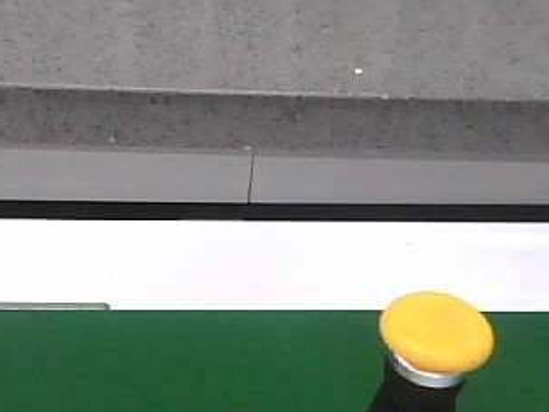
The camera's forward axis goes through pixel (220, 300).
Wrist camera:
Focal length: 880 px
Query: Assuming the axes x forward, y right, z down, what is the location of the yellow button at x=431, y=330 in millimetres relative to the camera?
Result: 308, 74, 11
